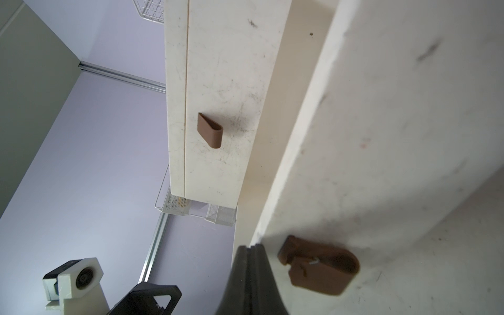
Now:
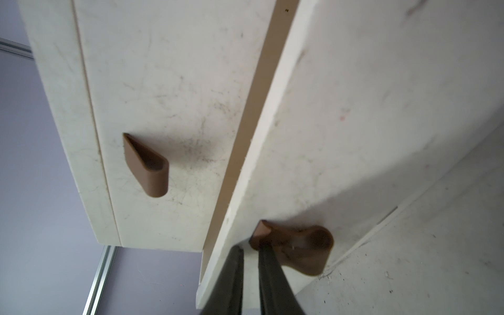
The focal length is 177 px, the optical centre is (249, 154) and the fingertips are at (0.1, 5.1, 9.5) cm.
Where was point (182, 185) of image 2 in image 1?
[227, 148]
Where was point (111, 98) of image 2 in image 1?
[195, 92]
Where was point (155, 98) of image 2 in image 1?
[217, 92]
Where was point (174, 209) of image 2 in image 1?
[221, 167]
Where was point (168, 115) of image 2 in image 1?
[223, 102]
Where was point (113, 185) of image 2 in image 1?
[187, 146]
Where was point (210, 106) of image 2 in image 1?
[246, 95]
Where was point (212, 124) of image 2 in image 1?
[247, 107]
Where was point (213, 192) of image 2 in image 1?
[246, 154]
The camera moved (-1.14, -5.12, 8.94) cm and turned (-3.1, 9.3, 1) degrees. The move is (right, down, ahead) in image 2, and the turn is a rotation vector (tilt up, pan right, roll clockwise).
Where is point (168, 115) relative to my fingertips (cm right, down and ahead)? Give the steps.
Same point in image 1: (223, 102)
Lens distortion: small, but non-square pixels can throw off triangulation
Depth ≈ 9.4 cm
Right of the camera ≈ -4.3 cm
Down from the camera ≈ -1.9 cm
Offset = (right, down, depth) − fingertips = (-4.3, -1.9, 9.4) − (0.1, 5.1, 9.5) = (-4.4, -7.0, -0.1) cm
Between the fingers? no
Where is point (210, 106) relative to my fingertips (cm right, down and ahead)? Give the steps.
Same point in image 1: (246, 95)
Lens distortion: small, but non-square pixels can throw off triangulation
Depth ≈ 9.2 cm
Right of the camera = (x − centre x) × depth ÷ focal length = (210 − 249) × 9.2 ÷ 177 = -2.0 cm
Down from the camera = (y − centre y) × depth ÷ focal length = (106 − 154) × 9.2 ÷ 177 = -2.5 cm
Offset = (right, down, depth) − fingertips = (-2.0, -2.5, 9.2) − (0.1, 5.1, 9.5) = (-2.1, -7.6, -0.3) cm
Between the fingers? no
